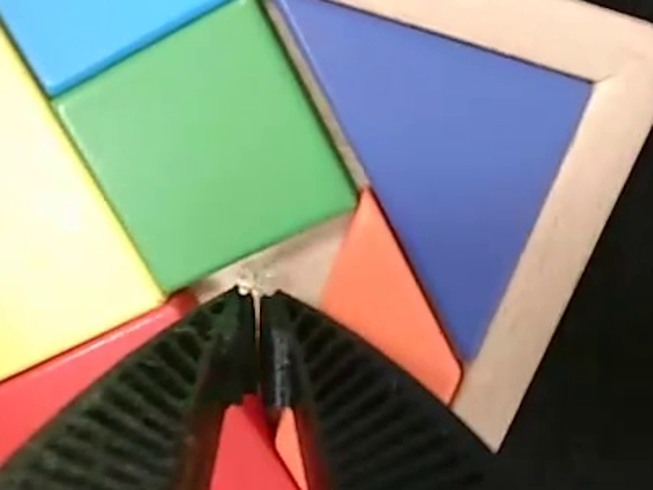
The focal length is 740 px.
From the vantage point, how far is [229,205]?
0.120 meters

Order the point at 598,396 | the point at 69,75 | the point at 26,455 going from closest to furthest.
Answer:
the point at 26,455 < the point at 69,75 < the point at 598,396

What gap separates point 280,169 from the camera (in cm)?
11.8

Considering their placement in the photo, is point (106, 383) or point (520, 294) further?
point (520, 294)

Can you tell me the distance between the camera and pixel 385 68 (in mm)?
113

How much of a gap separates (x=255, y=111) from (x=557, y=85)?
46 millimetres

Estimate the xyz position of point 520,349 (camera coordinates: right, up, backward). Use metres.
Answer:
(0.033, -0.018, -0.129)

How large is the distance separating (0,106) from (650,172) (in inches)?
4.14

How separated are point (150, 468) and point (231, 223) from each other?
0.044 meters

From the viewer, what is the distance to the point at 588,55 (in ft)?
0.363

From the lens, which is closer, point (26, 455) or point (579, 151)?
point (26, 455)

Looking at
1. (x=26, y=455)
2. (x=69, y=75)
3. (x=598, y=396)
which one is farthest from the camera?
(x=598, y=396)

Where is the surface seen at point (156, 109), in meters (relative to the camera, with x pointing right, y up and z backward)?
(-0.027, 0.022, -0.116)

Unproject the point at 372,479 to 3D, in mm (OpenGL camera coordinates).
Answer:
(6, -29, -92)

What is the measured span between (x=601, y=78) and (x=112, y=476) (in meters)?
0.088

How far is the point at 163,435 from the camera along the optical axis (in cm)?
9.5

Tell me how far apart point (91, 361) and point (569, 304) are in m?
0.084

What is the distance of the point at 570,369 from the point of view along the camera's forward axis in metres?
0.135

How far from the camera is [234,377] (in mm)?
120

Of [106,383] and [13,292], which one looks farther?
[13,292]

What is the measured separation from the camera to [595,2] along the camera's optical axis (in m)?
0.112

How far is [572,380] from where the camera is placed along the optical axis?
0.136 metres

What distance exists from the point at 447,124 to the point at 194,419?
0.191ft
